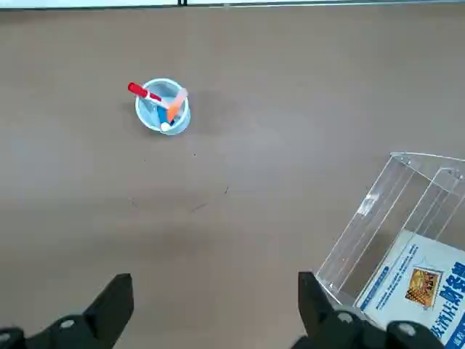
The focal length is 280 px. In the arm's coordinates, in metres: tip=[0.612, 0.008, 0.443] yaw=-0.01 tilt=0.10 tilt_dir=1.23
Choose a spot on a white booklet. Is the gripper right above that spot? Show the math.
White booklet: at (417, 286)
Spot straight below the gripper: (223, 197)
Offset right in the picture ≈ 0.308 m
Offset up in the picture ≈ -0.134 m
Picture right, in the arm's axes = (cos(yaw), sin(yaw)) = (cos(-0.01), sin(-0.01)) = (1.000, -0.010)
Picture up, in the arm's axes = (-sin(yaw), cos(yaw)) = (0.010, 1.000)
Move = offset right × picture right + offset up × picture up = 0.308 × (1.000, -0.010) + (-0.134) × (0.010, 1.000) = (0.307, -0.137) m
New position = tip + move = (0.612, 0.008) + (0.307, -0.137) = (0.919, -0.129) m
Length of the move = √(0.307² + (-0.137)²) = 0.336 m
Lined up (within 0.02 m)? 0.336 ≥ 0.02, so no
